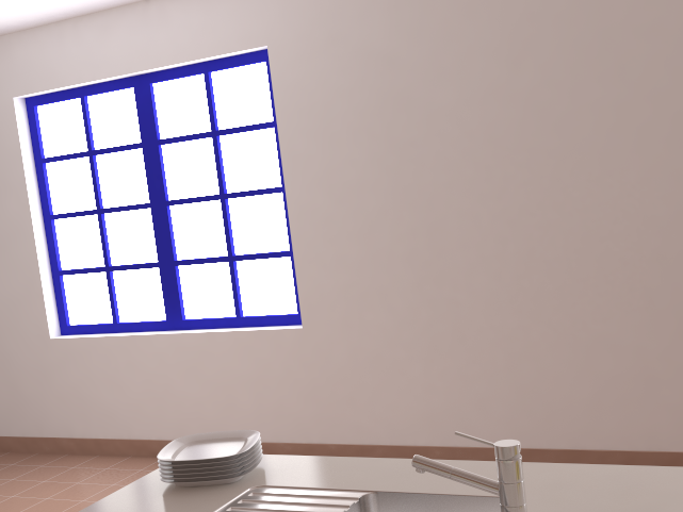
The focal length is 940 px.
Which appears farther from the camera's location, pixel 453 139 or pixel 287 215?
pixel 287 215

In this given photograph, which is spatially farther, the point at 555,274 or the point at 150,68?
the point at 150,68

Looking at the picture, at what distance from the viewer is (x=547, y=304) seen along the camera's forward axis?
428 cm

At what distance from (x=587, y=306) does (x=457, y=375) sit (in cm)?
70

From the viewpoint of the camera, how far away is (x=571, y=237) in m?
4.20

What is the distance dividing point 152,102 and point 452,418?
7.68 ft

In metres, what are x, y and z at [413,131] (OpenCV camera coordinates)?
(0.34, -0.58, 4.45)

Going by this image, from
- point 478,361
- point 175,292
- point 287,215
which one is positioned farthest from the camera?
point 175,292

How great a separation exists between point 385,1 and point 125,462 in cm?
289

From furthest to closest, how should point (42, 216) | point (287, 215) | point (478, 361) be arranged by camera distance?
point (42, 216) > point (287, 215) > point (478, 361)

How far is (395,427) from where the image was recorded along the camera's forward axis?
15.3 feet

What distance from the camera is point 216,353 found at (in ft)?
16.7

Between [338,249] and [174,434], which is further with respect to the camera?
[174,434]

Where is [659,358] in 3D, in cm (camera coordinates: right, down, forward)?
(137, 44, 410)

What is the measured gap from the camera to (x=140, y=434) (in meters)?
5.38

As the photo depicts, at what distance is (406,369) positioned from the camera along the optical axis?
182 inches

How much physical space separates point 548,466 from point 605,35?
2.56m

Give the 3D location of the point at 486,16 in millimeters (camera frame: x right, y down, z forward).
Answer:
(640, -1060, 4237)

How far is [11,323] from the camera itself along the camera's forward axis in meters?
5.70

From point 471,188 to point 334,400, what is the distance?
4.27 ft

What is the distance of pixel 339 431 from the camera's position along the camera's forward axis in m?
4.82

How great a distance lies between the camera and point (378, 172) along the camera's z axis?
14.9 ft

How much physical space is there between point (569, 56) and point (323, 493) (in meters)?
2.72
